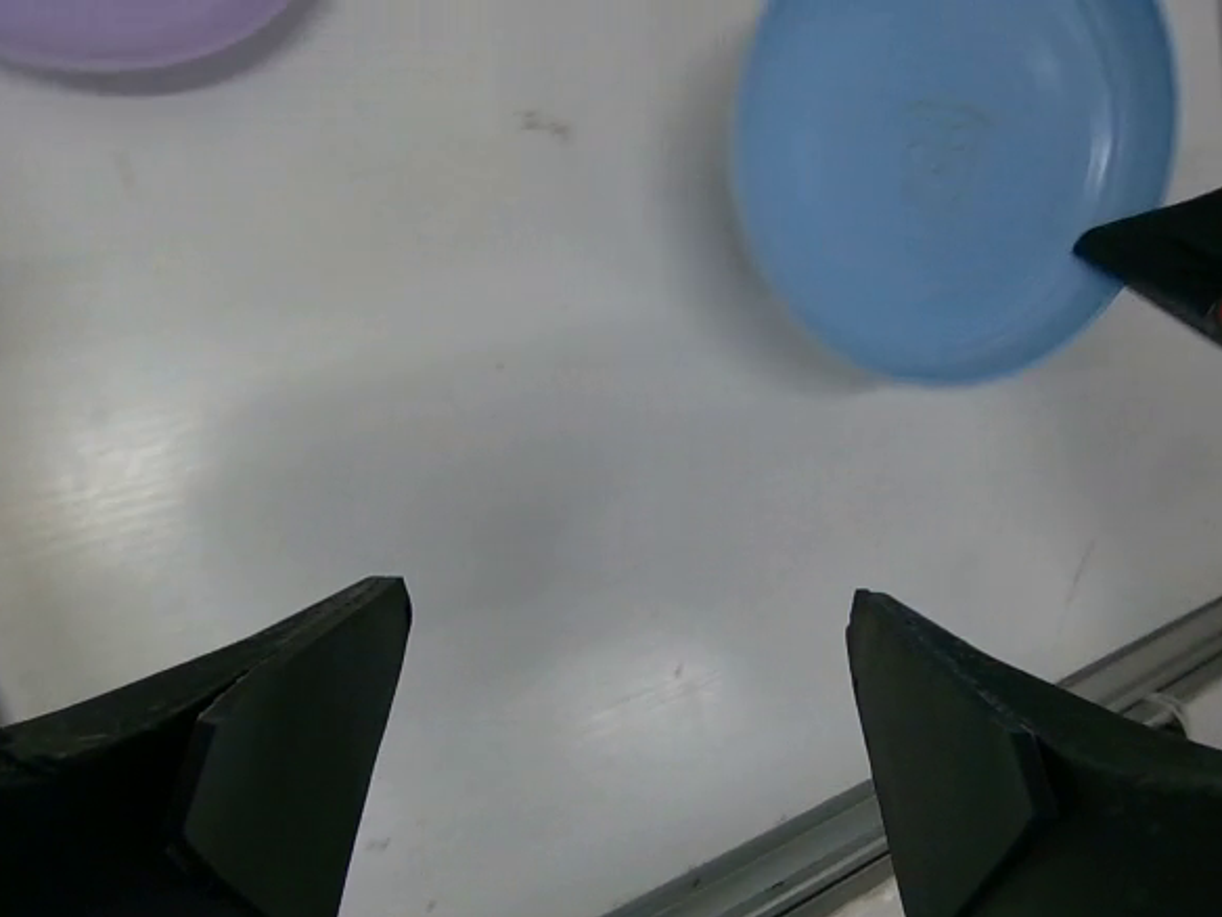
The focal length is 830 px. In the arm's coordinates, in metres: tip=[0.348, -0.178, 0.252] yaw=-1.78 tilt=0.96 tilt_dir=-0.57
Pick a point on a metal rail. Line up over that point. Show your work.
Metal rail: at (823, 859)
Going straight down, the gripper lands at: (397, 540)
Offset right in the picture ~ 0.246 m
Offset up in the picture ~ -0.192 m
Picture right, in the arm's axes = (cos(yaw), sin(yaw)) = (cos(-1.78), sin(-1.78)) = (-0.208, -0.978)
Picture up, in the arm's axes = (-sin(yaw), cos(yaw)) = (0.978, -0.208)
Move = offset right * picture right + offset up * picture up = 0.246 * (-0.208, -0.978) + (-0.192) * (0.978, -0.208) = (-0.239, -0.201) m
Target = tip + move = (0.348, -0.178) + (-0.239, -0.201) = (0.109, -0.379) m
Length of the move = sqrt((-0.239)**2 + (-0.201)**2) = 0.312 m
Lined up already (within 0.02 m)? 0.312 >= 0.02, so no
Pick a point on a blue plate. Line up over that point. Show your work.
Blue plate: at (953, 176)
Going straight down, the gripper lands at: (397, 540)
Offset right in the picture ~ 0.210 m
Offset up in the picture ~ 0.159 m
Picture right, in the arm's axes = (cos(yaw), sin(yaw)) = (cos(-1.78), sin(-1.78)) = (-0.208, -0.978)
Picture up, in the arm's axes = (-sin(yaw), cos(yaw)) = (0.978, -0.208)
Move = offset right * picture right + offset up * picture up = 0.210 * (-0.208, -0.978) + 0.159 * (0.978, -0.208) = (0.112, -0.238) m
Target = tip + move = (0.348, -0.178) + (0.112, -0.238) = (0.460, -0.416) m
Length of the move = sqrt(0.112**2 + (-0.238)**2) = 0.263 m
Lined up already (within 0.02 m)? 0.263 >= 0.02, so no
